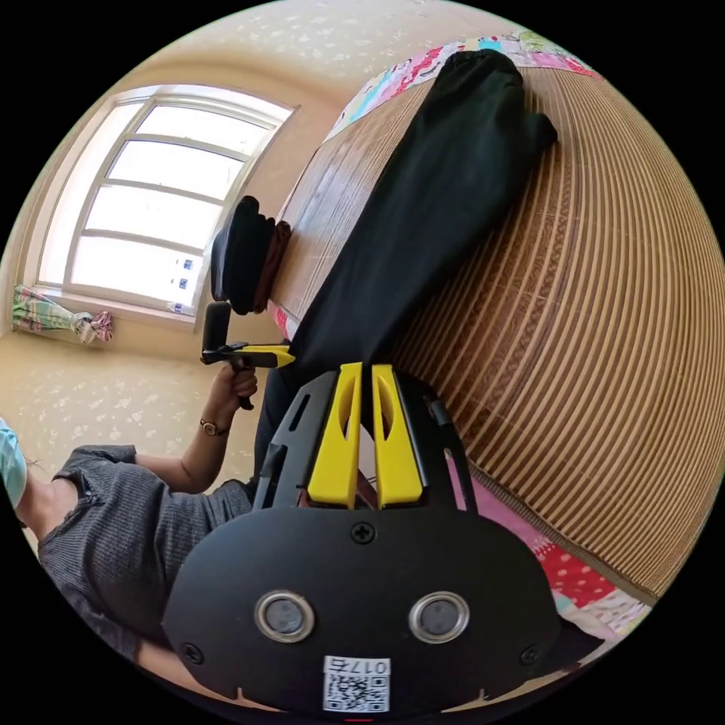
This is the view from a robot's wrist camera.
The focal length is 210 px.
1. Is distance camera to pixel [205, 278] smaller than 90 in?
yes
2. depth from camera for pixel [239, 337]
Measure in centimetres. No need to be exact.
166 cm
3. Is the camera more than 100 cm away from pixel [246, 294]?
no
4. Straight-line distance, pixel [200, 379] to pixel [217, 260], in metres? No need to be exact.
1.12 m
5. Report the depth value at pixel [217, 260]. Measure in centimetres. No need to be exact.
70 cm
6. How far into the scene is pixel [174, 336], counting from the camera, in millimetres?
1314 mm
